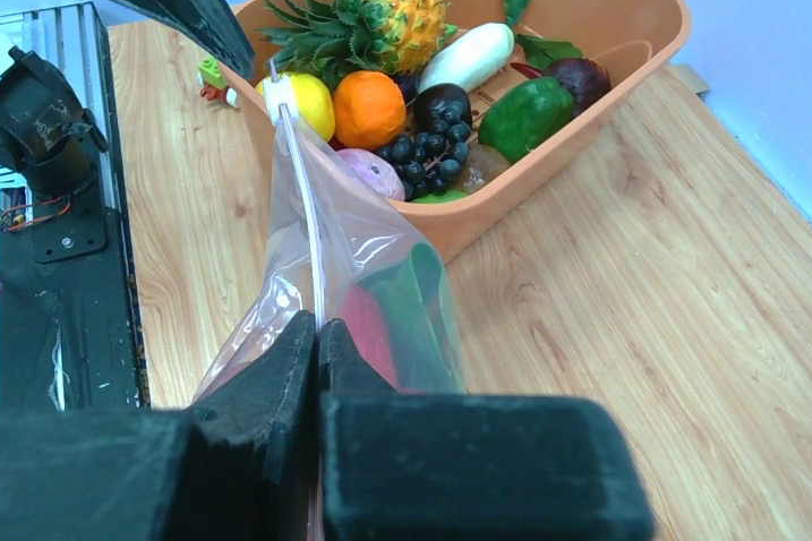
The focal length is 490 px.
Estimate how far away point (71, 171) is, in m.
0.486
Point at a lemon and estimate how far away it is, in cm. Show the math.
Pixel: (313, 94)
Edges: (299, 72), (331, 136)
Apparent size = sqrt((331 - 299)**2 + (136 - 72)**2) = 72 px
Real size ~ 6.0 cm
Distance = focal length * real size / apparent size = 490 * 6.0 / 72 = 40.8 cm
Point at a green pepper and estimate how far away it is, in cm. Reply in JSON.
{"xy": [529, 113], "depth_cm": 46.2}
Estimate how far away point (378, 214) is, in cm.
20.1
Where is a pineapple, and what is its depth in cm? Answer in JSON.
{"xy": [375, 34], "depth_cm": 42.6}
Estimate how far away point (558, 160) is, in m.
0.448
